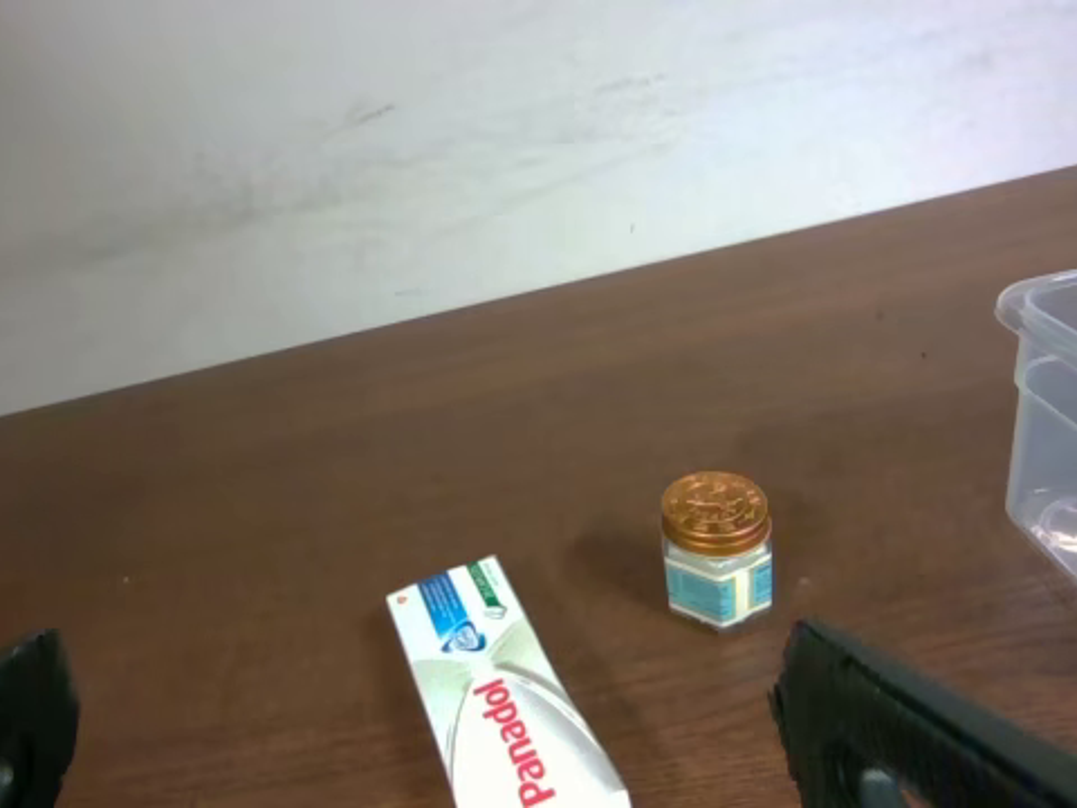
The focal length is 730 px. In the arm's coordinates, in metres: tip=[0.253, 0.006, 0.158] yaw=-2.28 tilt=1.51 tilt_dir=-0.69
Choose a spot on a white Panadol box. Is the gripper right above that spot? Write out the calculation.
White Panadol box: at (523, 755)
Spot straight below the gripper: below the picture
Offset right in the picture ≈ -0.003 m
Offset up in the picture ≈ 0.082 m
Picture right, in the arm's axes = (cos(yaw), sin(yaw)) = (cos(-2.28), sin(-2.28)) = (-0.651, -0.759)
Picture up, in the arm's axes = (-sin(yaw), cos(yaw)) = (0.759, -0.651)
Move = offset right × picture right + offset up × picture up = -0.003 × (-0.651, -0.759) + 0.082 × (0.759, -0.651) = (0.064, -0.051) m
Goal = tip + move = (0.253, 0.006) + (0.064, -0.051) = (0.317, -0.045) m
Distance to move = √(0.064² + (-0.051)²) = 0.082 m
Lined up (within 0.02 m)? 0.082 ≥ 0.02, so no
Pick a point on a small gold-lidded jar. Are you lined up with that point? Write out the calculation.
Small gold-lidded jar: at (712, 503)
Spot straight below the gripper: below the picture
Offset right in the picture ≈ 0.081 m
Offset up in the picture ≈ 0.157 m
Picture right, in the arm's axes = (cos(yaw), sin(yaw)) = (cos(-2.28), sin(-2.28)) = (-0.651, -0.759)
Picture up, in the arm's axes = (-sin(yaw), cos(yaw)) = (0.759, -0.651)
Move = offset right × picture right + offset up × picture up = 0.081 × (-0.651, -0.759) + 0.157 × (0.759, -0.651) = (0.066, -0.164) m
Goal = tip + move = (0.253, 0.006) + (0.066, -0.164) = (0.319, -0.158) m
Distance to move = √(0.066² + (-0.164)²) = 0.177 m
Lined up (within 0.02 m)? 0.177 ≥ 0.02, so no
